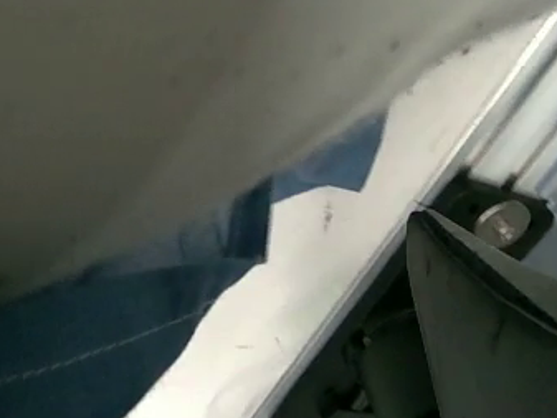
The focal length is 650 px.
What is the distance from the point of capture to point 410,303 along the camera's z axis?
0.34 metres

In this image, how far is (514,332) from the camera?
0.299 feet

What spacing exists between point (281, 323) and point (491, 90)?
15.3 centimetres

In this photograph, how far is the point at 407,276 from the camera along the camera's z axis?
33.6 centimetres

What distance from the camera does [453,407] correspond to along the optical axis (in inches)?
4.75

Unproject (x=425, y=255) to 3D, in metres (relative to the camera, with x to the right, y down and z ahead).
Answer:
(0.030, 0.009, 0.136)

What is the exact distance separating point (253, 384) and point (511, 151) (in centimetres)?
18.4

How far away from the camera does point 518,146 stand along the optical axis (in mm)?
299

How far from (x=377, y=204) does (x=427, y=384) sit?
8.7 cm

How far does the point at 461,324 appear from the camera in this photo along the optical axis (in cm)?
11.4

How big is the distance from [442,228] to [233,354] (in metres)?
0.23

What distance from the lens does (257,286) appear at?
1.031 ft

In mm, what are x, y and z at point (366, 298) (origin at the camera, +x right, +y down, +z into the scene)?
(45, 45, 344)

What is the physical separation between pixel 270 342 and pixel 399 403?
7.1 centimetres

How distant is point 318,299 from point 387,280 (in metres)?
0.04

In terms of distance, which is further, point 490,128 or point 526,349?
point 490,128

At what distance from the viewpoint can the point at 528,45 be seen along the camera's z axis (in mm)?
264

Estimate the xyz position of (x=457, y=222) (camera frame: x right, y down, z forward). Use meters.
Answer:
(0.083, 0.006, 0.308)

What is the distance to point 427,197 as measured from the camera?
307 mm
